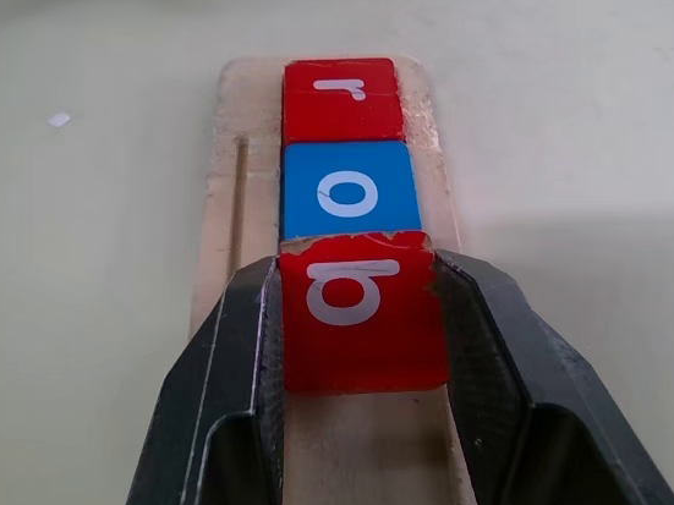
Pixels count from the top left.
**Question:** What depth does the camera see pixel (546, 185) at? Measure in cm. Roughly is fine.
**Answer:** 12

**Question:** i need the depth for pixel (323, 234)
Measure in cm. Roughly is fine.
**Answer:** 11

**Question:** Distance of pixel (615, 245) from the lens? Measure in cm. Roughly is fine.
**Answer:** 12

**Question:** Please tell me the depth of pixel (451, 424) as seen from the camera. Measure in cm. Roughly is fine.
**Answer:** 9

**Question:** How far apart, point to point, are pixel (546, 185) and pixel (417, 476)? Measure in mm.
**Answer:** 78

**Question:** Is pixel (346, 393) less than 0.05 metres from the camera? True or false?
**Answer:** False.

